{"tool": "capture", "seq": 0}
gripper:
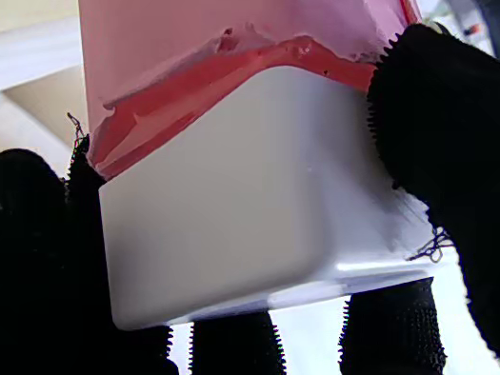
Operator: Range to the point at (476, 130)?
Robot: 72 millimetres
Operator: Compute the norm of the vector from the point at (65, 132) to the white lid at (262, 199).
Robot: 527 millimetres
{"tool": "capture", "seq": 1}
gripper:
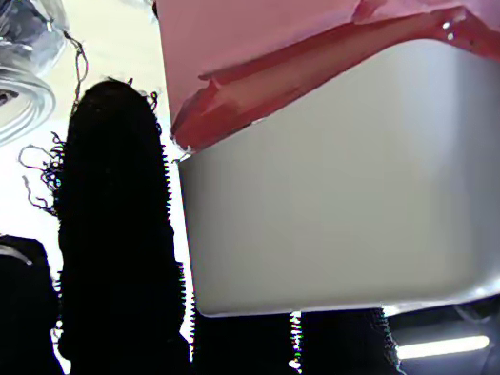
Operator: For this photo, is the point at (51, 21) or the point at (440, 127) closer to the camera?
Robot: the point at (440, 127)
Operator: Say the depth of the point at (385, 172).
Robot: 74 millimetres
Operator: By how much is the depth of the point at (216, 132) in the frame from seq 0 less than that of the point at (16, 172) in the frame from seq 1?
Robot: 513 millimetres
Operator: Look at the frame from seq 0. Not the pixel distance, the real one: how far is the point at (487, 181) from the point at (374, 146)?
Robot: 25 millimetres
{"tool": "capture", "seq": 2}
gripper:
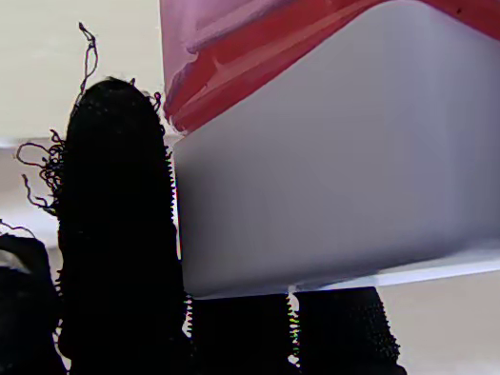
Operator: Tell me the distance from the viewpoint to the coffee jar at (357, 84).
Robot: 76 millimetres
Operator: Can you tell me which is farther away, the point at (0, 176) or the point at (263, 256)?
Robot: the point at (0, 176)
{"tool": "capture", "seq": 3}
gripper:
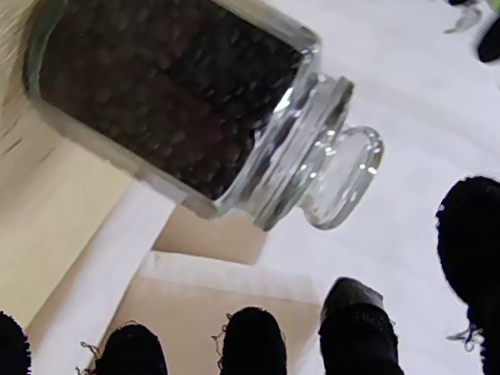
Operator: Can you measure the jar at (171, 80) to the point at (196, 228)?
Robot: 406 millimetres
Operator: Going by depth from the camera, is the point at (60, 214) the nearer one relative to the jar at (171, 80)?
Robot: no
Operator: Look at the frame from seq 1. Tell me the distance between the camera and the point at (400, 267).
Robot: 73 millimetres
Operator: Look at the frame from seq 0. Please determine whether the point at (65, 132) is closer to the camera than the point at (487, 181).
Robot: no
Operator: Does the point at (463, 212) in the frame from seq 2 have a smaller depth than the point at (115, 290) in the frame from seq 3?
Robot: yes
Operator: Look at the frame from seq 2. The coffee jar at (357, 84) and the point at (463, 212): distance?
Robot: 24 millimetres
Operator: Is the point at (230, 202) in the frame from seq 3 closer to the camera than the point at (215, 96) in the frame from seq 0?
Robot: no
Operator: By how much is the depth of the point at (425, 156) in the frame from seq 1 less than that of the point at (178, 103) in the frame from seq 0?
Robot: 29 millimetres
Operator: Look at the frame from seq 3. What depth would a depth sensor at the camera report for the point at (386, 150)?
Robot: 721 millimetres
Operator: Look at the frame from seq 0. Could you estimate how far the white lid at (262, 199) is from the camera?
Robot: 84 millimetres
